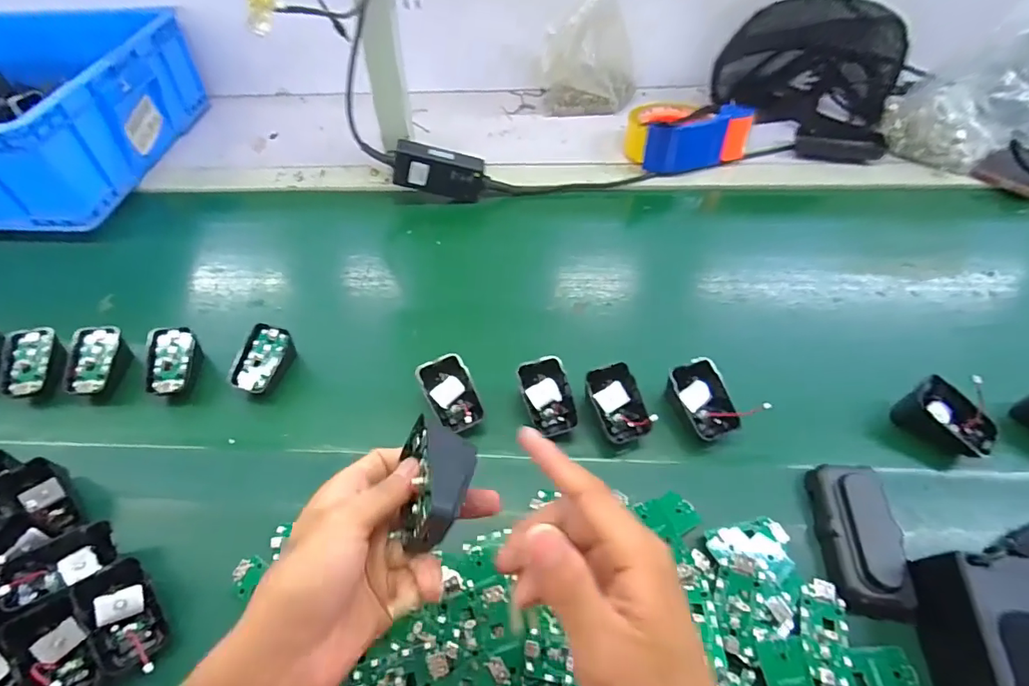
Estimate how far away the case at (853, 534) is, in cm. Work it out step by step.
Edges: (843, 465), (876, 618)
Actual size ≈ 11.8 cm
Apparent size = sqrt((876 - 843)^2 + (618 - 465)^2) = 157 px
Focal length ≈ 500 px
Depth = focal length * actual size / apparent size = 500 * 11.8 / 157 = 37.6 cm
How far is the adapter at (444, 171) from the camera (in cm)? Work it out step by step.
Edges: (393, 162), (485, 185)
Actual size ≈ 12.6 cm
Apparent size = sqrt((485 - 393)^2 + (185 - 162)^2) = 95 px
Depth = focal length * actual size / apparent size = 500 * 12.6 / 95 = 66.3 cm
